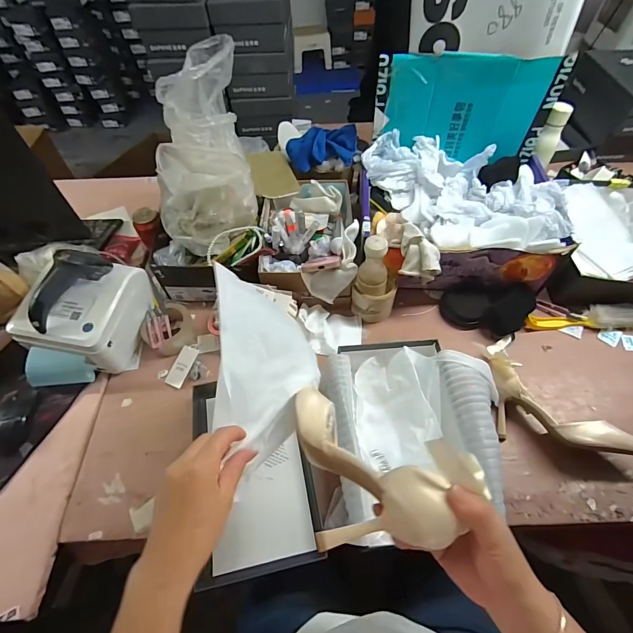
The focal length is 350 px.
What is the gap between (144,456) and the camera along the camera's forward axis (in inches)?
23.66

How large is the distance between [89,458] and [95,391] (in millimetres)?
121

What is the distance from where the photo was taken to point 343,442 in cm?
50.0

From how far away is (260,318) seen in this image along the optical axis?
44.8 cm

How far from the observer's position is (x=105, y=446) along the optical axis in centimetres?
61.5

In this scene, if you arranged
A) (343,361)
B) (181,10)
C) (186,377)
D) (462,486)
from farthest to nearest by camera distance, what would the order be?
(181,10), (186,377), (343,361), (462,486)

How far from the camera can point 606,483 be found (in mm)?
554

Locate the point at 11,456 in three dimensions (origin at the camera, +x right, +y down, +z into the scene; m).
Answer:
(-0.514, 0.237, 0.597)

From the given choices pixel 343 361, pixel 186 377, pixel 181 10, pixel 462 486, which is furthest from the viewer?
pixel 181 10

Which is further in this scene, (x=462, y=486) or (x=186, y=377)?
(x=186, y=377)

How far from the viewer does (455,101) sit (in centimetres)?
71.4

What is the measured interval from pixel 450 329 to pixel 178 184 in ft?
1.929

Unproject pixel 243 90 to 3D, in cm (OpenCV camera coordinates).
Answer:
(-18.3, -56.9, 90.0)

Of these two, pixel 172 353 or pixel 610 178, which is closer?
pixel 172 353

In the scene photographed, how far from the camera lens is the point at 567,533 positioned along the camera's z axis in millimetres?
830

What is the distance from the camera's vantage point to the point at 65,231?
789 mm

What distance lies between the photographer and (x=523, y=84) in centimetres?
67.0

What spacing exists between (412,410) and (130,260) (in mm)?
733

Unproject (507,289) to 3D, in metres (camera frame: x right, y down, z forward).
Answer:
(0.392, -0.054, 0.719)

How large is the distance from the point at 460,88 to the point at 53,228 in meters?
0.900

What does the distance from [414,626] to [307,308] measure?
0.524m

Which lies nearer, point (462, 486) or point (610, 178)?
point (462, 486)

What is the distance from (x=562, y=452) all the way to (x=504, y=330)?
0.233 metres
